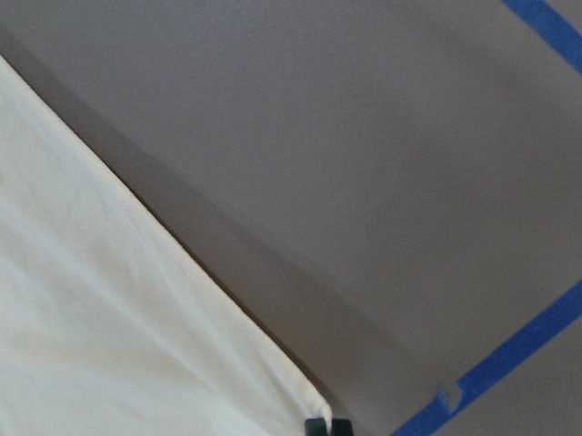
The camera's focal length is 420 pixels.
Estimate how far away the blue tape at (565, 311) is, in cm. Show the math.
Physical size: about 1.0 cm
Edge pixels: (486, 357), (502, 378)
Size in the image = sqrt((502 - 486)^2 + (378 - 357)^2) = 26 px
Distance = focal length * physical size / size in the image = 420 * 1.0 / 26 = 16.2 cm
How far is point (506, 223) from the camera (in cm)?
16.5
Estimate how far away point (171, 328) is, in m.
0.19
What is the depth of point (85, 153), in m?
0.20
